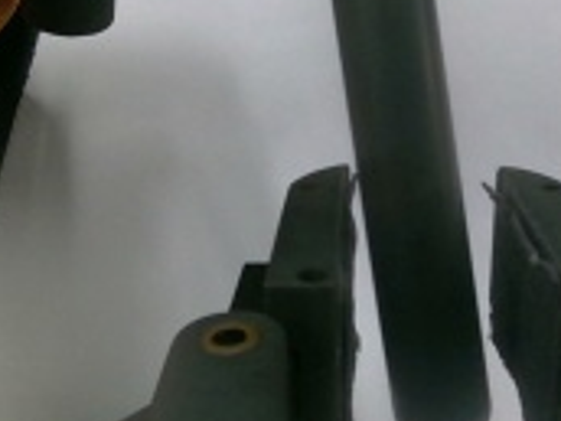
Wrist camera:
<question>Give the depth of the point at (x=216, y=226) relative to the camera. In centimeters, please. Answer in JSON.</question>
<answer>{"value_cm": 23.5}</answer>
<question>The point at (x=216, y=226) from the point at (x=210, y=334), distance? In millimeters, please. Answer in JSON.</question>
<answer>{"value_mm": 161}</answer>
